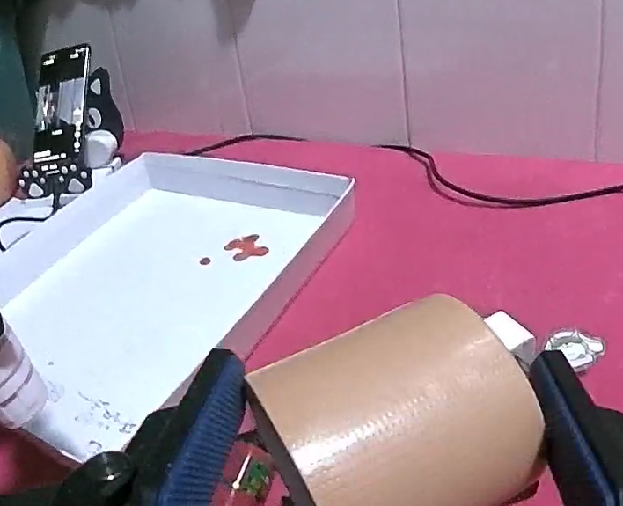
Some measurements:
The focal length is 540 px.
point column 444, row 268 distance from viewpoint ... 38cm
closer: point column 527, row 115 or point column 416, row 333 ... point column 416, row 333
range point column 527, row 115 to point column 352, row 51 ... 19cm
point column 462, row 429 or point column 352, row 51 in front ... point column 462, row 429
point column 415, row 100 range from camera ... 53cm
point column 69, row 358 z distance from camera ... 36cm
